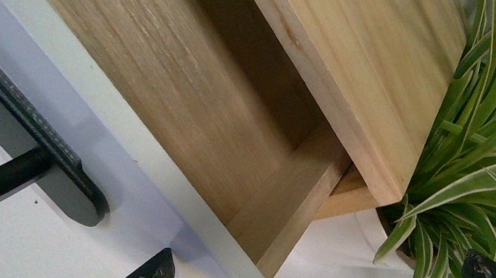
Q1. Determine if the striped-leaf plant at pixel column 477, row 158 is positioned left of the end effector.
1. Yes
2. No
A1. 2

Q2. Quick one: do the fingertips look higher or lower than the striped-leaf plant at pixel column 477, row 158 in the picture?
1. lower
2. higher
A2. 1

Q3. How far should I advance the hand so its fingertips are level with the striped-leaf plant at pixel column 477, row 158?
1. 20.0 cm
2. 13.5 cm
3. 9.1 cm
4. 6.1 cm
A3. 2

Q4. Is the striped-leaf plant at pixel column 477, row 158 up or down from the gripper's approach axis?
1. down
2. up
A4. 1

